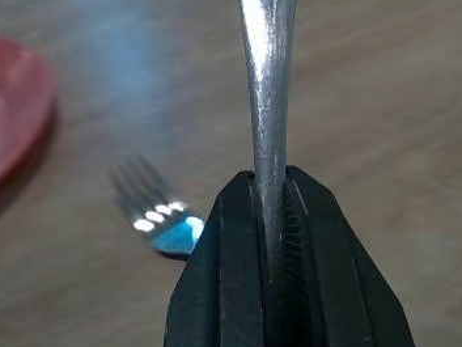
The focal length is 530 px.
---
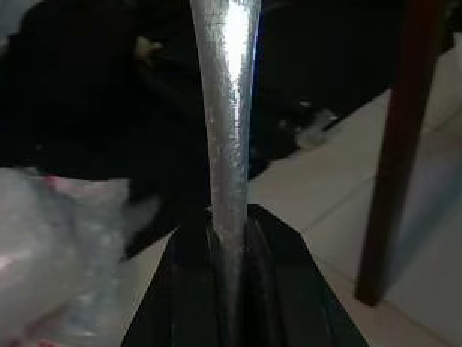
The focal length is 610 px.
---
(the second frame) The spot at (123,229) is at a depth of 121cm.
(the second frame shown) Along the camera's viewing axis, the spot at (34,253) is 88cm out.
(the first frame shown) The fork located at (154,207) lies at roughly 23cm from the camera.
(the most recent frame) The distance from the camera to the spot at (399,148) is 87cm.
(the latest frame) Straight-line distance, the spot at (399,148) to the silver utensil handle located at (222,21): 81cm.
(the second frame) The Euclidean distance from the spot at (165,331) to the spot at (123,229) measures 115cm.
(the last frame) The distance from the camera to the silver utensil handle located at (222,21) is 10cm.
